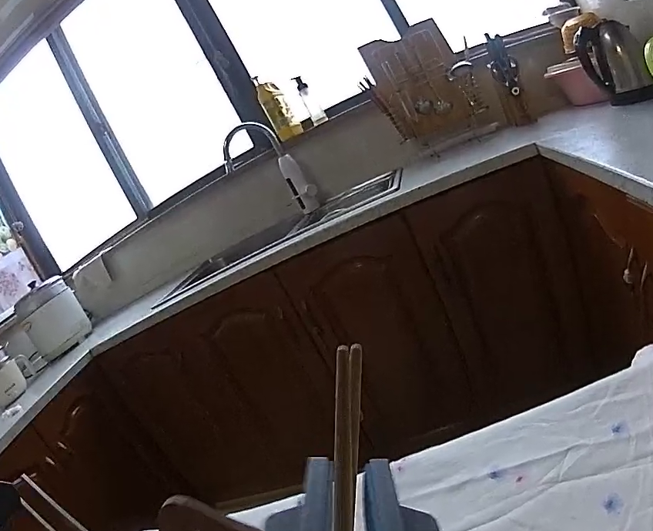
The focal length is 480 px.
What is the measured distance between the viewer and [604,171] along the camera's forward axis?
61.6 centimetres

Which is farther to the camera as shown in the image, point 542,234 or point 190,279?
point 190,279

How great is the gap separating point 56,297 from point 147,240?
446 millimetres

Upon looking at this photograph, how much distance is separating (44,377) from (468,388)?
1.391 metres

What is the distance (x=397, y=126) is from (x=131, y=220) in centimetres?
128.2

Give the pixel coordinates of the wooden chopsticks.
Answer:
[346, 437]

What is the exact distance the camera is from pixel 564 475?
0.293 metres

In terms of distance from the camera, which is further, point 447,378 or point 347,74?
point 347,74

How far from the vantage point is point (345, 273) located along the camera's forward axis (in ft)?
3.853

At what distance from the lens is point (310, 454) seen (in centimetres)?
139.8

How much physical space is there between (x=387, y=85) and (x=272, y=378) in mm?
941

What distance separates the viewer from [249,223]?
1.767 meters

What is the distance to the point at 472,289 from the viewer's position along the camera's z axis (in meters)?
1.135

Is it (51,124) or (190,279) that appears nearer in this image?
(190,279)

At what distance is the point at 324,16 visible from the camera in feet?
5.410

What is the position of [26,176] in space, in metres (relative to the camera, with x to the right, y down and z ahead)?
(-1.511, -0.515, 2.047)

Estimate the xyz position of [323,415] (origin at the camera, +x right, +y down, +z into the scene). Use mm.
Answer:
(-11, 433, 1333)

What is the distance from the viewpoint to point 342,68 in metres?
1.697
